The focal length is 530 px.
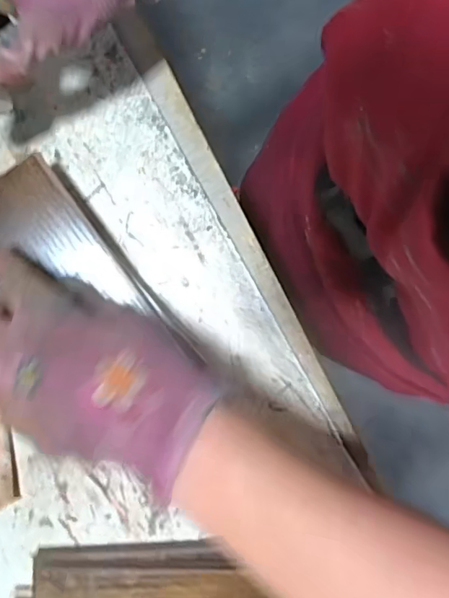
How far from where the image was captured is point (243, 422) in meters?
0.26

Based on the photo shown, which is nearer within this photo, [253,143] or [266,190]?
[266,190]

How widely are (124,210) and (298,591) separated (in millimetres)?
256

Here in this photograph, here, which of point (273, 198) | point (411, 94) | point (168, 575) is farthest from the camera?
point (273, 198)

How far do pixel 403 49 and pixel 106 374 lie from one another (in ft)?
0.63

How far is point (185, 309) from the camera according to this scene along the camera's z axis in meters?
0.40

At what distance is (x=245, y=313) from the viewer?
0.40 m

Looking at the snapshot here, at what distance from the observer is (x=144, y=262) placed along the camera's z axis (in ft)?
1.28

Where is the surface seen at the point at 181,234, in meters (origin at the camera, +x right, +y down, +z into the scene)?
(-0.033, -0.051, 0.392)

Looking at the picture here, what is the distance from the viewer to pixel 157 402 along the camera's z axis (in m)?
0.26

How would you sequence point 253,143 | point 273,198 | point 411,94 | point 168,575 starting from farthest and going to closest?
1. point 253,143
2. point 273,198
3. point 168,575
4. point 411,94

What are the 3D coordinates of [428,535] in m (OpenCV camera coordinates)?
(0.083, 0.093, 0.251)

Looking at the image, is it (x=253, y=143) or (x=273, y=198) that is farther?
(x=253, y=143)

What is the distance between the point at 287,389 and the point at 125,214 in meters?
0.17

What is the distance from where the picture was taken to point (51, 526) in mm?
388

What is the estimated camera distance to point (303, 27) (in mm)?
1344

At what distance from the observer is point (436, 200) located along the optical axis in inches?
6.97

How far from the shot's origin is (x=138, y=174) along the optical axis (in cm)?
39.1

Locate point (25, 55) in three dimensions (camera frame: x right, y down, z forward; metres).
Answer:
(-0.109, -0.133, 0.260)

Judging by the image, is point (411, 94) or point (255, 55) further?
point (255, 55)

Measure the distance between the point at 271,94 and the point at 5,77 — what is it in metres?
1.19

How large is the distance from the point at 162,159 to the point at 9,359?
19.4 cm

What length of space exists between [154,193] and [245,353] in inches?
5.33
